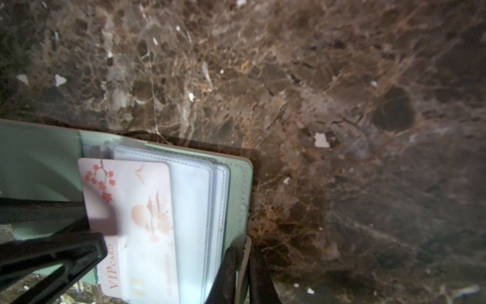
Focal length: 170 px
Prompt: The gold chip located at <137, 285> won't move. To reach it, does the holder located at <238, 184> go up or down in the image?
Response: down

Prompt: OK, so which way does the gold chip located at <137, 285> need to be slid to line up with the gripper, left or right in this view?
Response: right

Prompt: Looking at this image, is the holder located at <238, 184> placed to the right or the left of the gold chip located at <137, 285>?
Response: right

